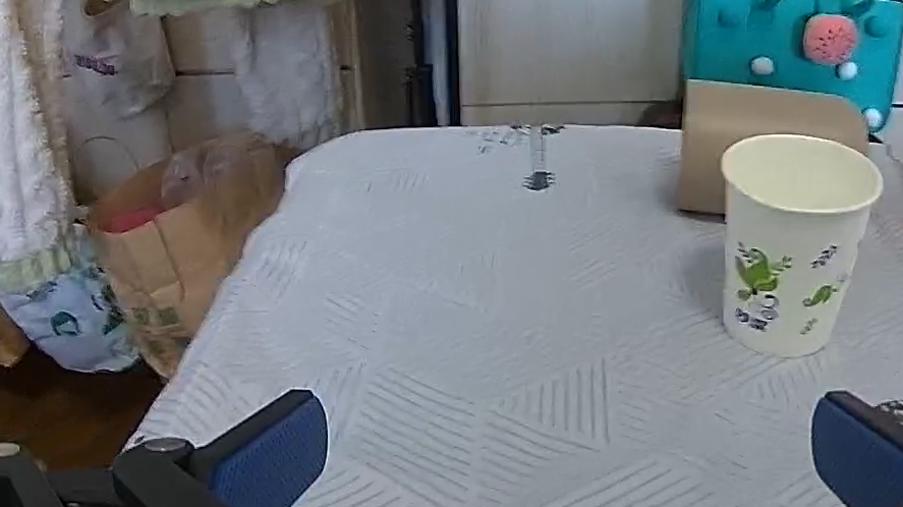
- Is the paper cup near (803, 219) lost if only the right half of the frame is kept?
- no
- Reading the picture as a north-up map, is the teal felt handbag near (814, 31) further south than the paper cup near (803, 219)?
- no
- From the viewpoint of someone looking back toward the camera, is the paper cup near (803, 219) on their right or left?
- left
- In a horizontally flipped print of this photo, which half, left or right, should you tell a friend to check for the teal felt handbag near (814, 31)?
- left
